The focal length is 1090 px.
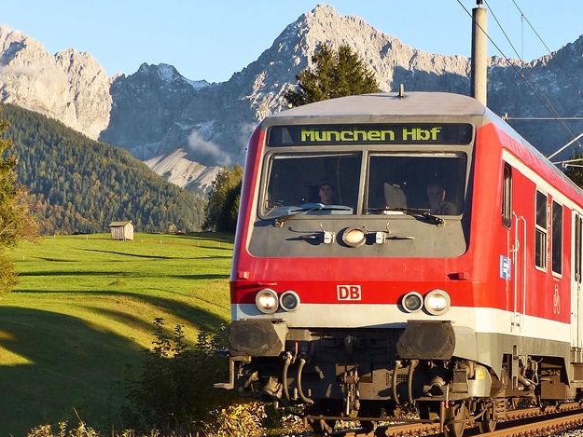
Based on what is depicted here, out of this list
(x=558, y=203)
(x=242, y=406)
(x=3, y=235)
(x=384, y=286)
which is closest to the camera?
(x=384, y=286)

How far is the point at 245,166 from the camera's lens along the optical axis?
38.8ft

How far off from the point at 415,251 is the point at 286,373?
5.86 feet

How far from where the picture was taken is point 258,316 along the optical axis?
11027mm

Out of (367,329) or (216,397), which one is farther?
(216,397)

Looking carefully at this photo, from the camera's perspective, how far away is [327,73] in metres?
46.2

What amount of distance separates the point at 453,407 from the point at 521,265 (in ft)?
5.85

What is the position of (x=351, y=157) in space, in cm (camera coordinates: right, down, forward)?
(63, -64, 1140)

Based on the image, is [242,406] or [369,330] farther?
[242,406]

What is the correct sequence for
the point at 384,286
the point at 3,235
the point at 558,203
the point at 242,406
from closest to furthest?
the point at 384,286, the point at 558,203, the point at 242,406, the point at 3,235

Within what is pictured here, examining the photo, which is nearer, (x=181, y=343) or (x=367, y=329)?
(x=367, y=329)

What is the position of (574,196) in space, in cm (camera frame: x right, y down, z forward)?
(400, -32, 1519)

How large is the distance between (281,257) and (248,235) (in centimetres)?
50

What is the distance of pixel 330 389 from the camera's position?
1087cm

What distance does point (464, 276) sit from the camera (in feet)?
34.6

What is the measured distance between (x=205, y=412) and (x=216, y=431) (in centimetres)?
78

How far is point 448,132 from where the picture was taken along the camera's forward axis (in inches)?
443

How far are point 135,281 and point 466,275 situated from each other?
45.3 meters

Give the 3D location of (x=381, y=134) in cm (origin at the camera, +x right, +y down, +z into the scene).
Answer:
(95, -88, 1139)

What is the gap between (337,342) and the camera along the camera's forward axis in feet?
35.8

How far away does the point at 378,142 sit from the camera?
11345mm

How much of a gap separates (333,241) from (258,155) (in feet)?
4.58

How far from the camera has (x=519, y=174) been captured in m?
12.1
